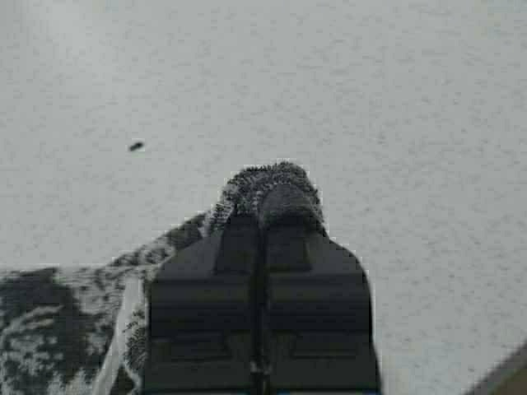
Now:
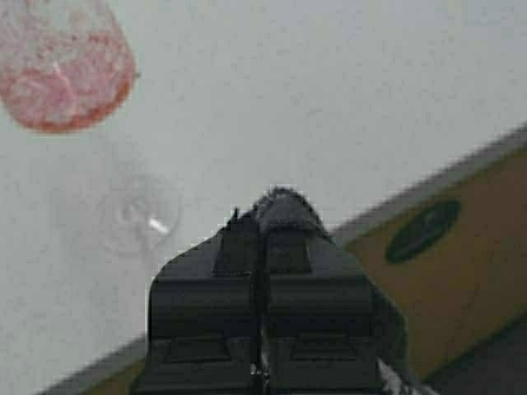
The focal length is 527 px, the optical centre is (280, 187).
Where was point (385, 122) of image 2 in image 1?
out of view
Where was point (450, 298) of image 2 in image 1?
out of view
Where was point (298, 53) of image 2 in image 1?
[419, 46]
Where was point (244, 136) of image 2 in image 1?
[368, 196]
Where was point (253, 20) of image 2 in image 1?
[332, 14]
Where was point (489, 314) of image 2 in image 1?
out of view
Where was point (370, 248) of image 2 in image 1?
out of view
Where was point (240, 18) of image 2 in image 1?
[313, 15]
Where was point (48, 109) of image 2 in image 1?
out of view
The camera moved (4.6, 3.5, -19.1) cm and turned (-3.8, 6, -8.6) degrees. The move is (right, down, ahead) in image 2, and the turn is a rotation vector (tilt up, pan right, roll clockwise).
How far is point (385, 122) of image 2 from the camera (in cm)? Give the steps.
Same point in image 1: out of view, so can't triangulate
Estimated depth ≈ 43.9 cm
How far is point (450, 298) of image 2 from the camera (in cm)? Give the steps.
Same point in image 1: out of view, so can't triangulate
Estimated depth ≈ 72.0 cm
